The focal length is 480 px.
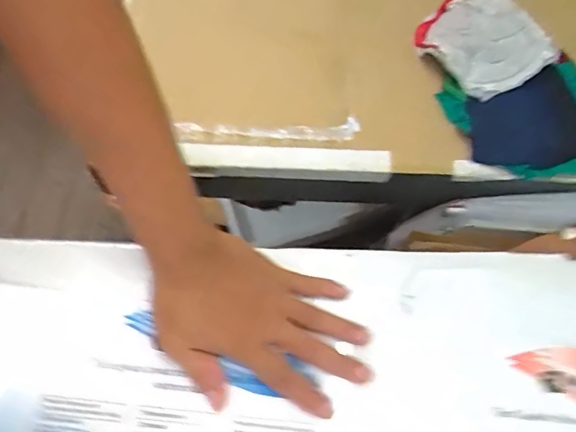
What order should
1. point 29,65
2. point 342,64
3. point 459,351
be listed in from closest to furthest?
1. point 29,65
2. point 459,351
3. point 342,64

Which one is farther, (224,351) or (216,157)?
(216,157)

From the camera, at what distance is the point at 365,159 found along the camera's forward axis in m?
0.500

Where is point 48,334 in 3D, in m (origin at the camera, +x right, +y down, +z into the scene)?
(-0.187, 0.092, 0.361)

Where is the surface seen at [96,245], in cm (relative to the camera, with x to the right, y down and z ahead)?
(-16.5, 2.5, 40.3)

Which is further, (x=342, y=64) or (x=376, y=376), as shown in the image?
(x=342, y=64)

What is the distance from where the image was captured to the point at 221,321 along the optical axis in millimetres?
356

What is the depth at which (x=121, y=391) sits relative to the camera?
353 millimetres

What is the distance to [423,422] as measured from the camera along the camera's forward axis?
1.176ft

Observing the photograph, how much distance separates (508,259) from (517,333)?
6.5 cm

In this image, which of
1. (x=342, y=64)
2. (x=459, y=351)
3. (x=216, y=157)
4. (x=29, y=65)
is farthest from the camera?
(x=342, y=64)

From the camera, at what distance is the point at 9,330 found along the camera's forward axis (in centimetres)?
36.2

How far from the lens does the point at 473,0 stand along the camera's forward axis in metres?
0.598

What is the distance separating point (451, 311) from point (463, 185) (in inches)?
7.00

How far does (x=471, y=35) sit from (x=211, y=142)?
34.7cm

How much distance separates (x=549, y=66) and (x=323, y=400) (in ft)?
1.501

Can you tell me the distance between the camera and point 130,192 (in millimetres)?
306

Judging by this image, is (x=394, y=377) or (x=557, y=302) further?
(x=557, y=302)

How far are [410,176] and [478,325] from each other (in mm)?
172

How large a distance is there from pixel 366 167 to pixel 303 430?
0.264 metres

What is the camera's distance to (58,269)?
1.243 feet

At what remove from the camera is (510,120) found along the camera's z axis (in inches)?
21.54

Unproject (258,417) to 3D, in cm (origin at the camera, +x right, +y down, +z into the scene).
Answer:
(-2.3, 15.2, 35.3)
